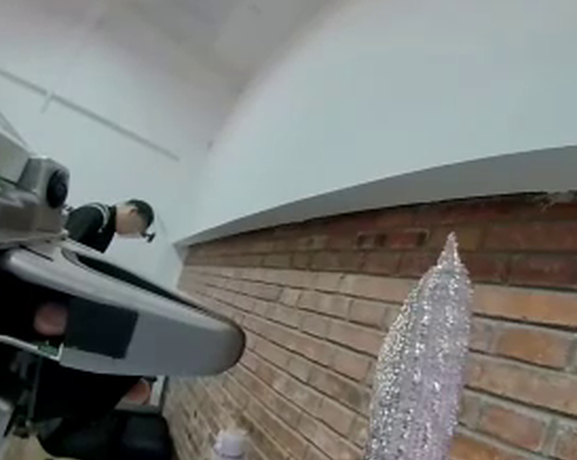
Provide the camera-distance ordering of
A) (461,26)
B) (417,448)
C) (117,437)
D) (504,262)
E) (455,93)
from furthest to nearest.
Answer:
(117,437) > (461,26) > (455,93) > (504,262) > (417,448)

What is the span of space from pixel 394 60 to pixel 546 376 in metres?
0.794

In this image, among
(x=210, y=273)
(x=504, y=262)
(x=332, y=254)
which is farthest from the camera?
(x=210, y=273)

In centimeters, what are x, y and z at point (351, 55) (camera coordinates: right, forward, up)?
(18.0, 105.7, 59.5)

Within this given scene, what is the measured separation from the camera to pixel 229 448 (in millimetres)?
709

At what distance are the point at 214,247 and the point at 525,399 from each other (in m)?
1.884

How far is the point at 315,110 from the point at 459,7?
0.528 metres

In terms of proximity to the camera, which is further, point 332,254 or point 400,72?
point 332,254

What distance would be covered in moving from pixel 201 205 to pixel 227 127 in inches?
36.30

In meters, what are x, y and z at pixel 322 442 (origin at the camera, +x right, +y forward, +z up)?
(0.048, 0.599, -0.451)

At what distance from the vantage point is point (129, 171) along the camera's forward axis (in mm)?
2822

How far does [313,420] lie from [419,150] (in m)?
0.610

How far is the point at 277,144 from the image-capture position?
1239 millimetres

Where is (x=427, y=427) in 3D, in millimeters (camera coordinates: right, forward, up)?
(36, 72, -55)

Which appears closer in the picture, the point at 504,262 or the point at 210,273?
the point at 504,262

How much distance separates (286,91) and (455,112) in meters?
1.205

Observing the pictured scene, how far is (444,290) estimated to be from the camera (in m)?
0.089

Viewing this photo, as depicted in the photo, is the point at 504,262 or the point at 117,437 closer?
the point at 504,262

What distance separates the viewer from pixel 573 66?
0.314 m

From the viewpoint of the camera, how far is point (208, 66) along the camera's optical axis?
3137mm

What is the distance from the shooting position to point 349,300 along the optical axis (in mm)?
728

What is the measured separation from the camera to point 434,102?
54.3 cm

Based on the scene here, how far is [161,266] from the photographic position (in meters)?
2.802
